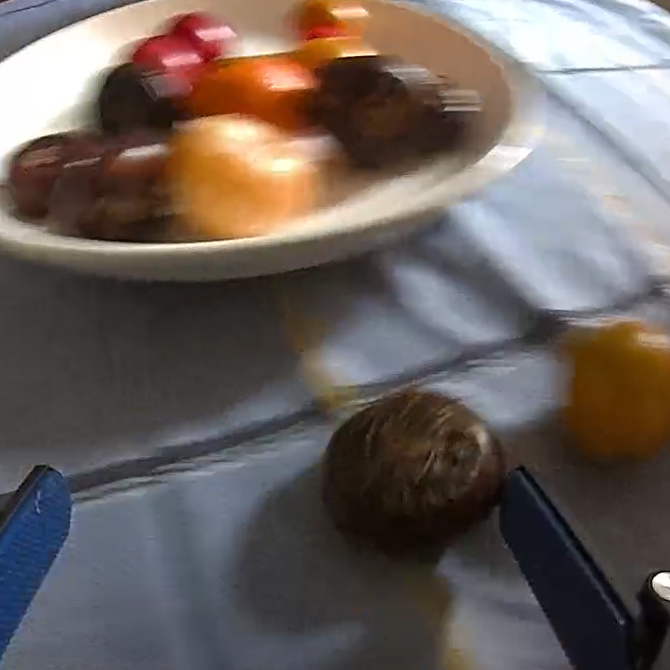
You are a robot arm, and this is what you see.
When the white plate @ column 45, row 86 is dragged toward the photo's centre, which side of it trails, left or right?
Answer: Left.
Sliding the white plate @ column 45, row 86 straight sideways out of the frame, which way is the longer trip, right or left?
Answer: Right.
